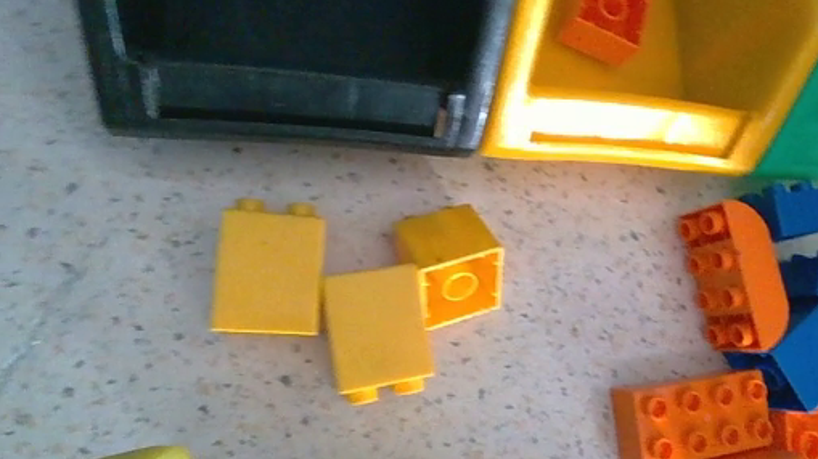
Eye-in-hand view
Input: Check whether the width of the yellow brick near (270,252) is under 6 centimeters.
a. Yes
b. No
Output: a.
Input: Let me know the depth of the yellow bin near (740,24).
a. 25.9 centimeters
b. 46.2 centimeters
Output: a.
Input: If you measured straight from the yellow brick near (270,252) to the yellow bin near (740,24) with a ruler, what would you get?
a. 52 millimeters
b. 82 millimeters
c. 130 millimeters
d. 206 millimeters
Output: d.
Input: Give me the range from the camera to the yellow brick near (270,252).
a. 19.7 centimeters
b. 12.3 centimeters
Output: a.
